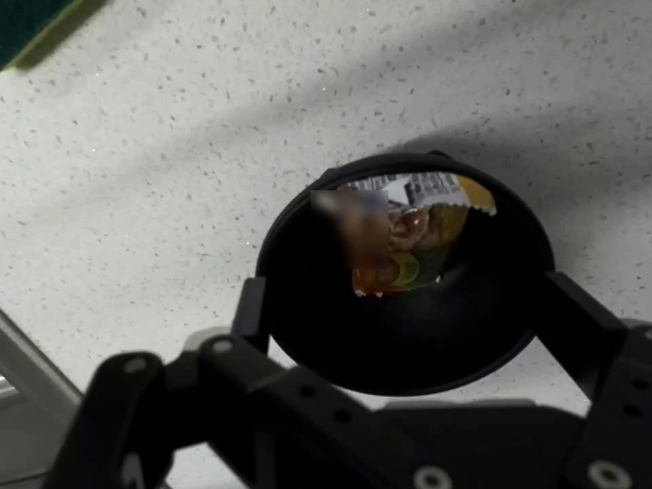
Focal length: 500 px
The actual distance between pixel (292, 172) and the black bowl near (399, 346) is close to 102 mm.
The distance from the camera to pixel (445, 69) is 216 mm.
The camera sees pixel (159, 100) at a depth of 230 mm.
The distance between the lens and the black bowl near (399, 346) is 248 mm.
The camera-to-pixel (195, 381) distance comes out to 112 mm.
